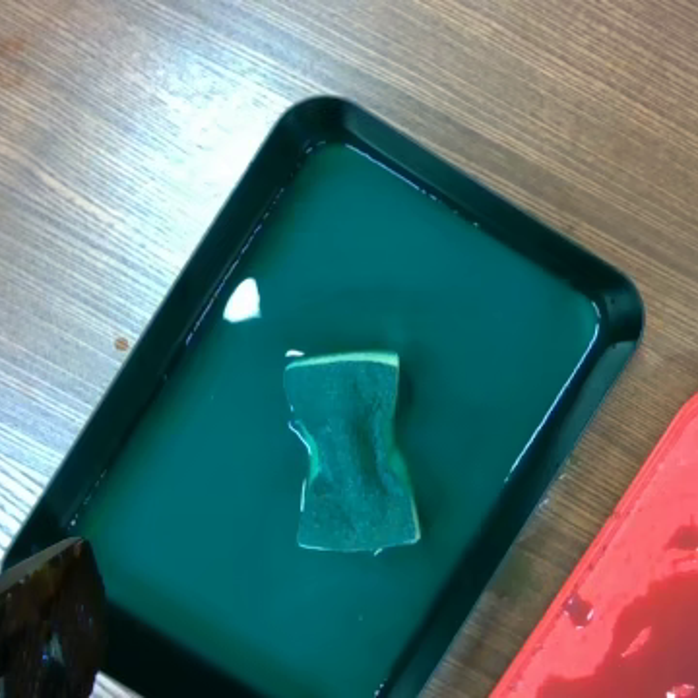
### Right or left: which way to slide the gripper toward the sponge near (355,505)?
Left, no doubt.

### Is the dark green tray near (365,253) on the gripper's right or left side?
It's left for the dark green tray near (365,253).

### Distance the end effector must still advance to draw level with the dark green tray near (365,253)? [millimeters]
Approximately 233 mm.

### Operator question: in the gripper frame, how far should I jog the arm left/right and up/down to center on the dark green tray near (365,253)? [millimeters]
Shift 27 mm to the left and 23 mm down.

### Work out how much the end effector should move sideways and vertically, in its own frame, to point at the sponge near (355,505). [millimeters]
To center the sponge near (355,505) on the tool axis, the gripper moves 30 mm to the left and 121 mm down.

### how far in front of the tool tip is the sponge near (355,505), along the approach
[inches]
The sponge near (355,505) is 6.3 in ahead.

